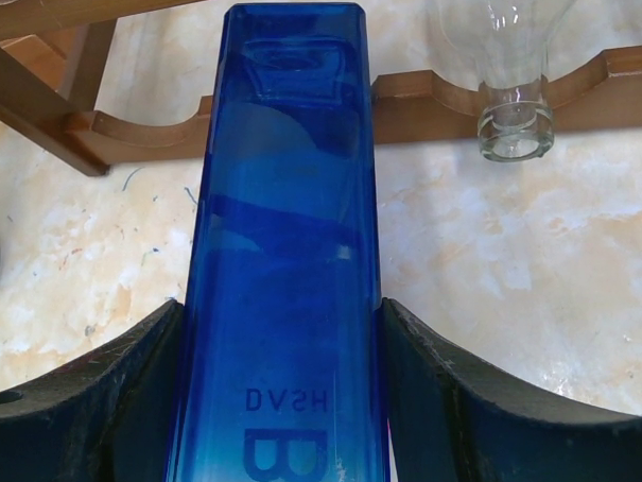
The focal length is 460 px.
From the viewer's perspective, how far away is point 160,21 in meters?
0.341

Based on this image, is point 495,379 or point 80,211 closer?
point 495,379

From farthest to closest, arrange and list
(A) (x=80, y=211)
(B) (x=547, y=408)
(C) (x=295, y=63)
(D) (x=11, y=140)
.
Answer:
(D) (x=11, y=140), (A) (x=80, y=211), (C) (x=295, y=63), (B) (x=547, y=408)

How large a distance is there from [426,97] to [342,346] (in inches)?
5.64

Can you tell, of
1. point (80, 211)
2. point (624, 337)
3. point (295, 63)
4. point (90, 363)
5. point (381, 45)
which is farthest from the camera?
point (80, 211)

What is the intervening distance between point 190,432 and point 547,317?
0.169 metres

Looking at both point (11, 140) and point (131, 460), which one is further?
point (11, 140)

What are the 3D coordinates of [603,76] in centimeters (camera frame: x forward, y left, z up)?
(20.6, -12.3, 7.1)

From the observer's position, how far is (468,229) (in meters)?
0.235

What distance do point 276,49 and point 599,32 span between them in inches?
7.17

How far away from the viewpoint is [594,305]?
0.210m

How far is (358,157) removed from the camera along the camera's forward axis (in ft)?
0.512

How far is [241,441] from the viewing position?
4.47 inches

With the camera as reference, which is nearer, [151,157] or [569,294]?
[569,294]

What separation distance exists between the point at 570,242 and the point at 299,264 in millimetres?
150

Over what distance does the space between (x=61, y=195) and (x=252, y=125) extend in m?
0.221

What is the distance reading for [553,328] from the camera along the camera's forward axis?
0.694 feet

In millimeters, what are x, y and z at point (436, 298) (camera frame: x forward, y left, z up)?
(228, -56, -28)

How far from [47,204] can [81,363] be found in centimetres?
27.4

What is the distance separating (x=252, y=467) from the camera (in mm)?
111

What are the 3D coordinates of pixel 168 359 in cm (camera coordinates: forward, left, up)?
(11.1, 3.8, -2.9)

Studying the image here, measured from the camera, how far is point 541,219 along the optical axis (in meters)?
0.227

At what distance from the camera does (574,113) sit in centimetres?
22.3
